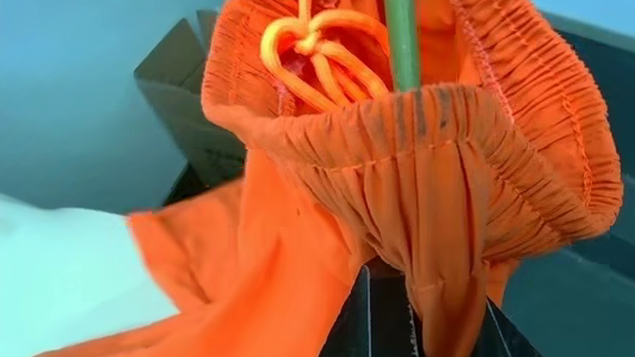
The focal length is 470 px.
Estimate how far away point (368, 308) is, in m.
0.066
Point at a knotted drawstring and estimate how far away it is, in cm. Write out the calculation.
Position in the image: (347, 80)
Endpoints: (263, 32), (380, 77)
Size in pixels = √((380 - 263)² + (77 - 32)²) = 125 px
True size ≈ 2.9 cm
Distance = focal length × true size / size in pixels = 470 × 2.9 / 125 = 10.9 cm
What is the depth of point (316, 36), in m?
0.113
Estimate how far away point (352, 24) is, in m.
0.112
